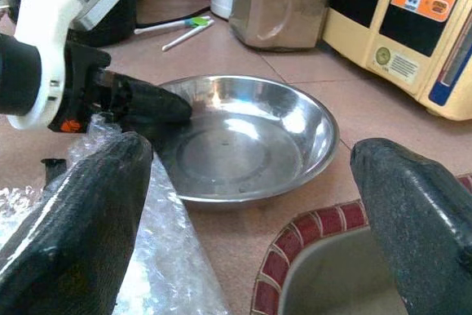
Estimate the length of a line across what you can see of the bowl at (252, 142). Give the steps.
Real span ≈ 14.2 cm
Endpoints: (157, 142), (337, 142)
Span in pixels = 337 - 157 = 180 px
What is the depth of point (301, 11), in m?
0.422
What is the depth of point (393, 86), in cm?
40.2
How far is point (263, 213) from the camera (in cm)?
21.9
